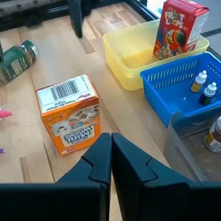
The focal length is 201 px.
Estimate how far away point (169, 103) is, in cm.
38.3
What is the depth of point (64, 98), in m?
0.237
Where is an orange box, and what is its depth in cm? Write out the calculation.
Pixel: (70, 121)
Edges: (44, 125), (99, 104)
Span in the image = √((99 - 44)² + (125 - 104)²) = 59 px
True span ≈ 7.0 cm
Depth = focal length · true span / span in the image = 201 · 7.0 / 59 = 23.8 cm
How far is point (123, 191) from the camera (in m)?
0.079
